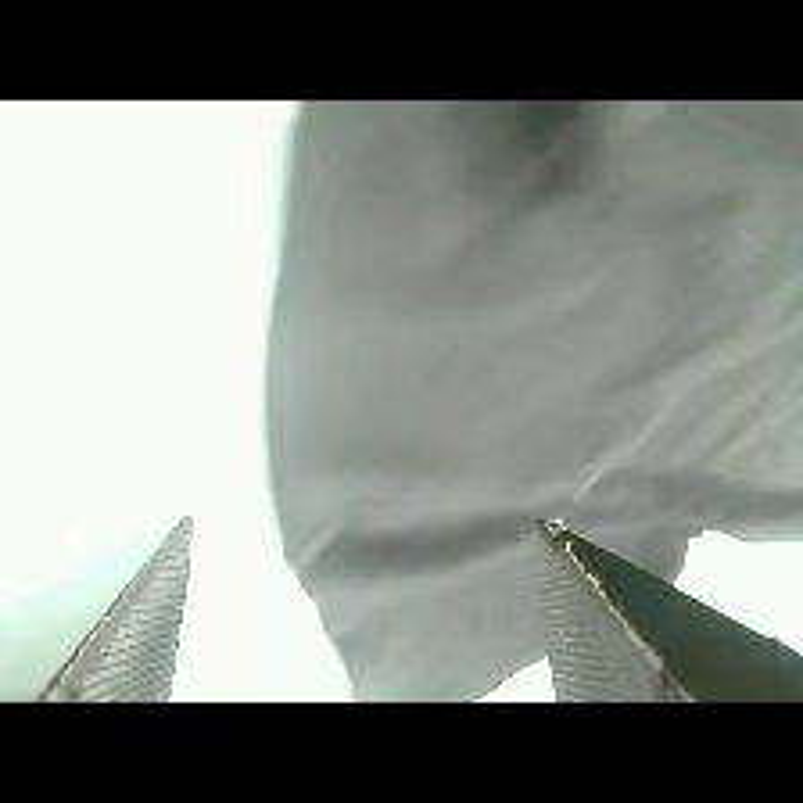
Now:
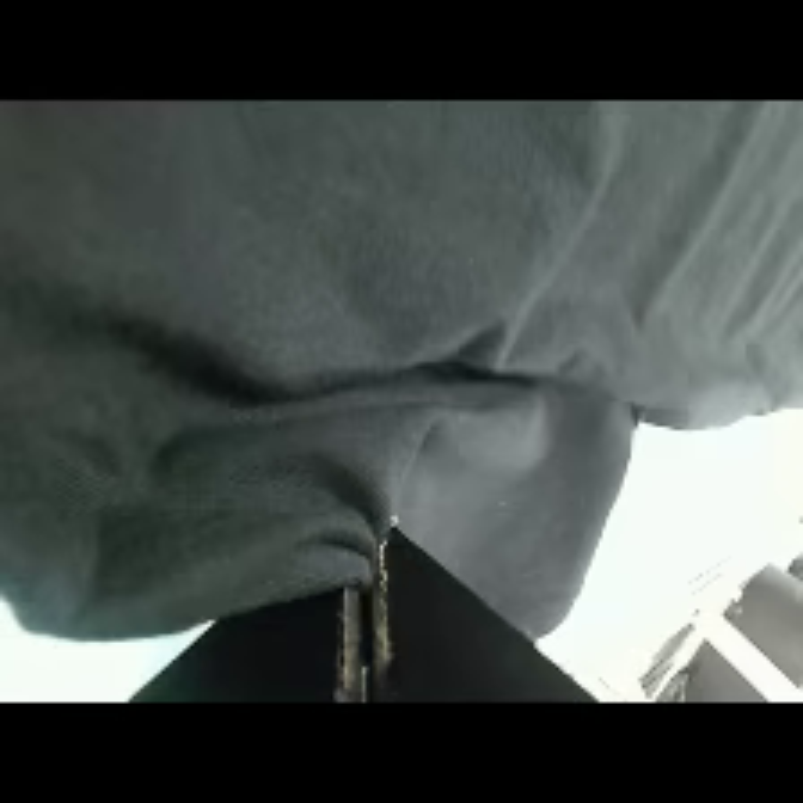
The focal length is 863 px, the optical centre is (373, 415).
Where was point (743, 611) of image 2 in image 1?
out of view
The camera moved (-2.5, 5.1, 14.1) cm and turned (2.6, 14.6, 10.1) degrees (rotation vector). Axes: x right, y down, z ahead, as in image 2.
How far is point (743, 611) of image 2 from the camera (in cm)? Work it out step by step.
In image 1: out of view, so can't triangulate
Depth ≈ 65.2 cm
